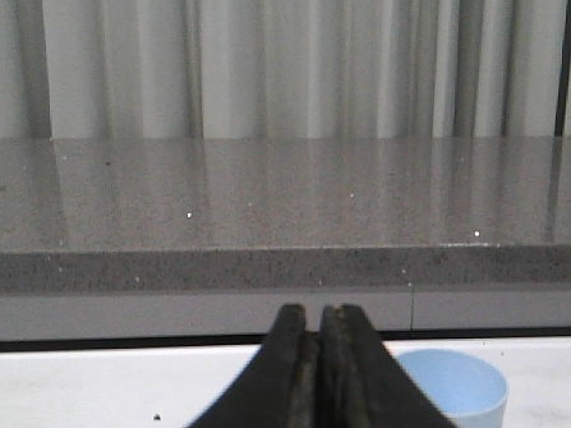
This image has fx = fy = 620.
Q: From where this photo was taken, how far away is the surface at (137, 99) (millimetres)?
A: 1160
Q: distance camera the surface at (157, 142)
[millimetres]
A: 1141
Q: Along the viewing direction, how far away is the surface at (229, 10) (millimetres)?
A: 1094
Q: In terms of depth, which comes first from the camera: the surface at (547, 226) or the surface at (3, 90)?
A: surface at (547, 226)
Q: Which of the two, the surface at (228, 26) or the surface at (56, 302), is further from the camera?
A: surface at (228, 26)
